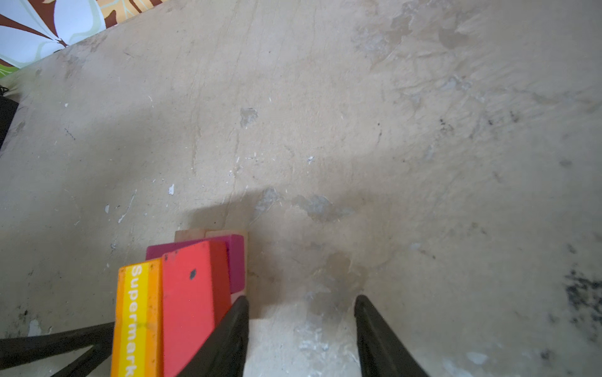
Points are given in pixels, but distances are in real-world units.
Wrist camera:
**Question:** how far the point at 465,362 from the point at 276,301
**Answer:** Approximately 0.100 metres

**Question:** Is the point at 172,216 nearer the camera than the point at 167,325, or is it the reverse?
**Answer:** The point at 167,325

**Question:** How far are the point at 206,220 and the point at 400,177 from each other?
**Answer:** Approximately 0.139 metres

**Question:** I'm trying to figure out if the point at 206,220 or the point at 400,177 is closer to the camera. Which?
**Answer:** The point at 400,177

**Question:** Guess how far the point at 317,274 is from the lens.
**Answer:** Approximately 0.130 metres

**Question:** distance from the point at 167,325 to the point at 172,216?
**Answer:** Approximately 0.090 metres

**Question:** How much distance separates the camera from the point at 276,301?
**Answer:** Approximately 0.132 metres

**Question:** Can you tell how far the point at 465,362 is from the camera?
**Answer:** Approximately 0.102 metres

